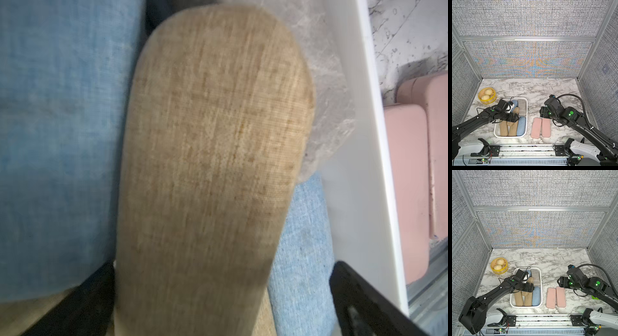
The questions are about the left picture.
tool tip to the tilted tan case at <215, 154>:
5 centimetres.
